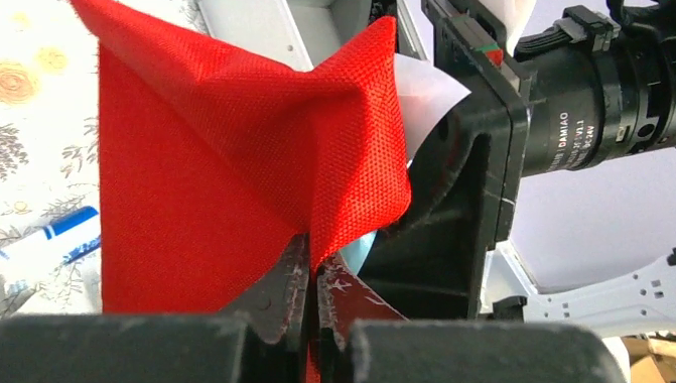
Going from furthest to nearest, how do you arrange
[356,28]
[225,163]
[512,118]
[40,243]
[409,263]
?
[356,28], [40,243], [409,263], [225,163], [512,118]

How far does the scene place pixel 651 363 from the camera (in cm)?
281.4

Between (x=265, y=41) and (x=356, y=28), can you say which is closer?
(x=265, y=41)

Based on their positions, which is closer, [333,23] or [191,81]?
[191,81]

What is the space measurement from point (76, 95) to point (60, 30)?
2.38 inches

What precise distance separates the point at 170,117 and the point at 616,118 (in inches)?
6.16

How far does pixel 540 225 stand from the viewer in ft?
2.846

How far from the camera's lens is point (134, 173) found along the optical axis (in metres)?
0.148

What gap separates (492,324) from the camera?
33mm

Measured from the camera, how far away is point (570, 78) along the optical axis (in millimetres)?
158

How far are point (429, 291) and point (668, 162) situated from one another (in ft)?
2.387

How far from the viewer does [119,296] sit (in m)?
0.161

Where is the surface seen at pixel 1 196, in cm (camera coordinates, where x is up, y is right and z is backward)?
(-0.3, -24.5, -30.0)

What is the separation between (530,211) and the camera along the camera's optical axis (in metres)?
0.859

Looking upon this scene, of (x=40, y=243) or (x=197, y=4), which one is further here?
(x=197, y=4)

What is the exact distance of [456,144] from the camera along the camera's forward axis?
115 mm

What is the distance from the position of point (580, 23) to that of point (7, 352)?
193 millimetres

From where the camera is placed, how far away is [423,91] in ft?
0.401

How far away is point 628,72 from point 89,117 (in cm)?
37.9

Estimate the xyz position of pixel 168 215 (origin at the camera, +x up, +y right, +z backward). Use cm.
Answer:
(-0.8, -5.9, -14.7)

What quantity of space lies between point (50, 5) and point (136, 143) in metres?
0.321

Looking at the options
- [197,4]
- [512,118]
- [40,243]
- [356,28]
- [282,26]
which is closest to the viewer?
[512,118]

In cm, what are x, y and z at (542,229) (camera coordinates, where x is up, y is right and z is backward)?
(-7.4, 40.2, -87.0)
